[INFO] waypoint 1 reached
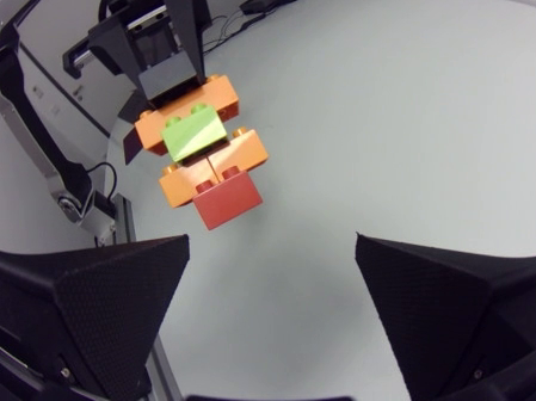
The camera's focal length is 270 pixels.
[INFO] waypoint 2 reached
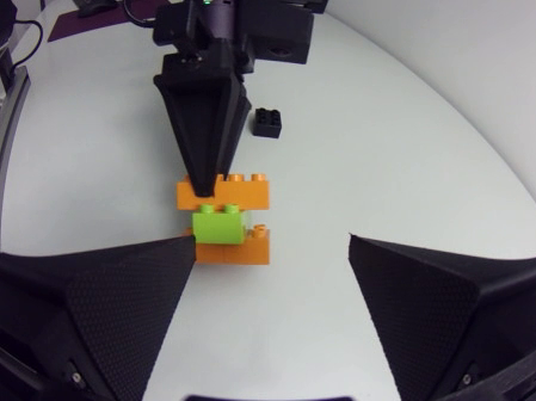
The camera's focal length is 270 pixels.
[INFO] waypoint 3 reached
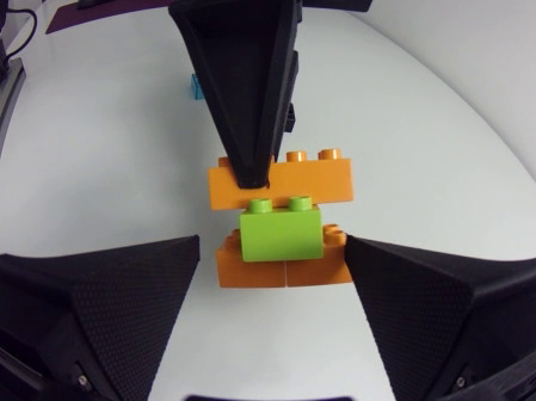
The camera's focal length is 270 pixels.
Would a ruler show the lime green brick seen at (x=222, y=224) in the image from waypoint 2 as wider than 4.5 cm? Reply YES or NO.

NO

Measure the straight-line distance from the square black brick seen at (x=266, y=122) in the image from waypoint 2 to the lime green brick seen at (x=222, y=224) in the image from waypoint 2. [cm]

The segment joining the square black brick seen at (x=266, y=122) in the image from waypoint 2 and the lime green brick seen at (x=222, y=224) in the image from waypoint 2 has a length of 18.0 cm.

